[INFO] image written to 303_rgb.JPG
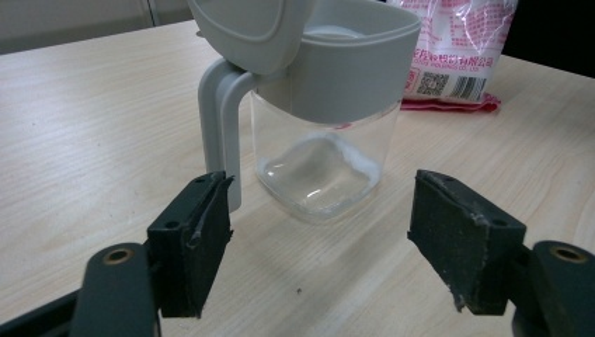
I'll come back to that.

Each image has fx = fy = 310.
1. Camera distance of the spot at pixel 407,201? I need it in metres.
0.197
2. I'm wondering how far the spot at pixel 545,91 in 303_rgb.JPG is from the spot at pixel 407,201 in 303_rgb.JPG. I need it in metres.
0.260
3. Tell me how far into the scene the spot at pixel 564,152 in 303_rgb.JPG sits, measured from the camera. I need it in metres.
0.244
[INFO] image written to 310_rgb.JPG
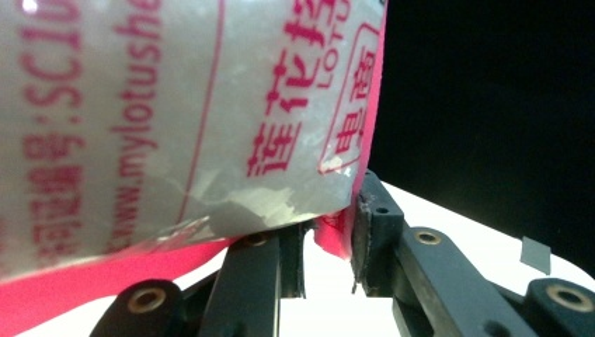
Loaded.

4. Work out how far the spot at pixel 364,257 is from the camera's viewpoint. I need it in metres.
0.079
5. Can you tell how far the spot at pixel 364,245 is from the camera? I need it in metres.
0.079
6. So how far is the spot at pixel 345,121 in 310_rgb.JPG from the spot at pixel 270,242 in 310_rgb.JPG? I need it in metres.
0.032
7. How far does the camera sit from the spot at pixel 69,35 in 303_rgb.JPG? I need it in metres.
1.406
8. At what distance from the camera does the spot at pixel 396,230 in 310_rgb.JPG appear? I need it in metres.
0.077
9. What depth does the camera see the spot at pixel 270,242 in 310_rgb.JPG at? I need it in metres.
0.070
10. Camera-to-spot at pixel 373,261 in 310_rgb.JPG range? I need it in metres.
0.079
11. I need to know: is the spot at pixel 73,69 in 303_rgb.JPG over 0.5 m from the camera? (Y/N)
N.
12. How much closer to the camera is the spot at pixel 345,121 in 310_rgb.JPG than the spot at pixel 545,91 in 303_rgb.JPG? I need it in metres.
0.261
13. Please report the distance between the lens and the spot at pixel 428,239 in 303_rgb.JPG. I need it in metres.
0.091
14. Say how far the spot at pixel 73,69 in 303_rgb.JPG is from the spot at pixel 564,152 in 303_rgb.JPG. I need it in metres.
0.489
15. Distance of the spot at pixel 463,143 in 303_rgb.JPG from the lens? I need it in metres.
0.249
